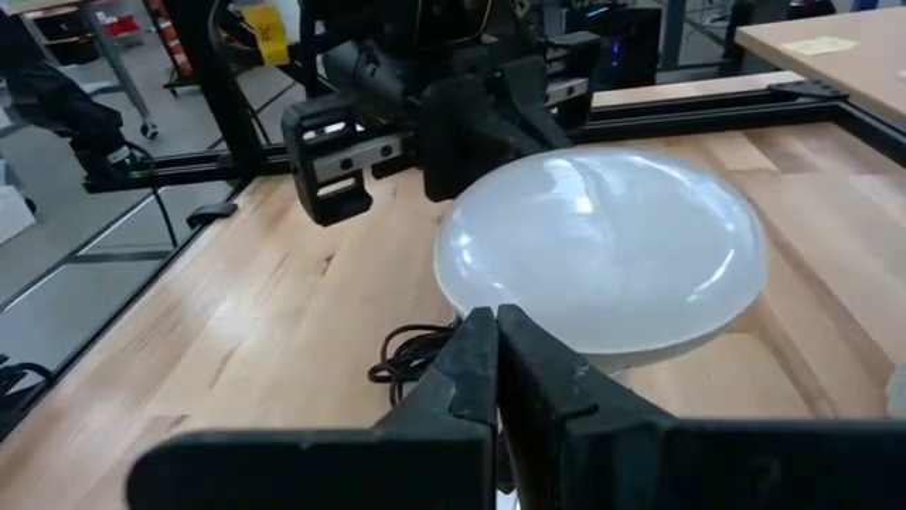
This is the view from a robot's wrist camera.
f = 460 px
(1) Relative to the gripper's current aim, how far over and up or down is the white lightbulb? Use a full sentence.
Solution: The in-plane displacement between the gripper axis and the white lightbulb amounts to 3.7 centimetres right and 1.0 centimetres up.
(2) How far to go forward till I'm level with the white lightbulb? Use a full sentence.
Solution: Only counting the approach direction, the white lightbulb is forward of the fingertip plane by 4.1 centimetres.
